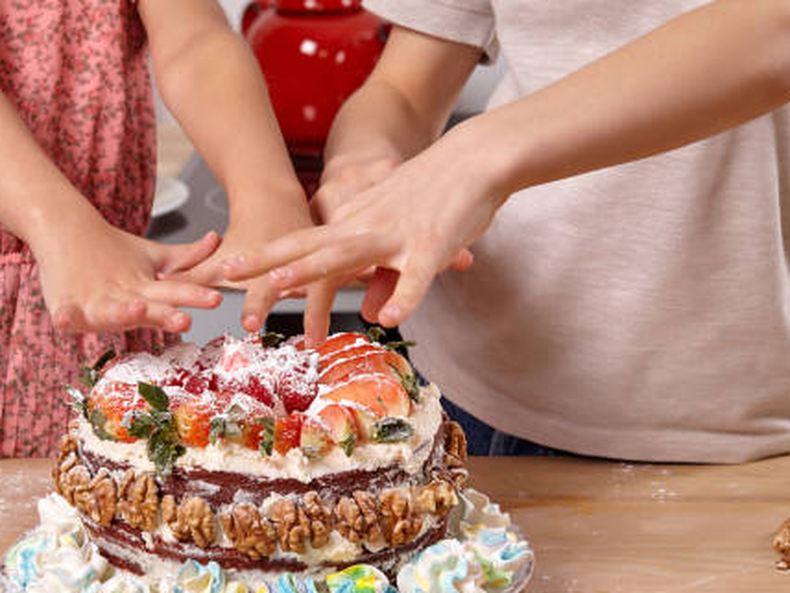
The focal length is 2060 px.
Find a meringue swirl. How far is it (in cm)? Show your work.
Location: (442, 580)
Endpoints: (397, 579), (480, 582)
Size in the image = sqrt((480 - 397)^2 + (582 - 579)^2) = 83 px
True size ≈ 4.3 cm
Depth = focal length * true size / size in the image = 2060 * 4.3 / 83 = 106.7 cm
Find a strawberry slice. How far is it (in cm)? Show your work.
Location: (373, 396)
Endpoints: (331, 390), (408, 399)
Size in the image = sqrt((408 - 331)^2 + (399 - 390)^2) = 78 px
True size ≈ 4.1 cm
Depth = focal length * true size / size in the image = 2060 * 4.1 / 78 = 108.3 cm
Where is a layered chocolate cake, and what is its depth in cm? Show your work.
Location: (263, 499)
Endpoints: (41, 503), (491, 503)
Size in the image = 491 - 41 = 450 px
True size ≈ 23.2 cm
Depth = focal length * true size / size in the image = 2060 * 23.2 / 450 = 106.2 cm
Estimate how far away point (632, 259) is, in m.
1.378
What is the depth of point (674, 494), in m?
1.275
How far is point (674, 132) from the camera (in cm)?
117.8
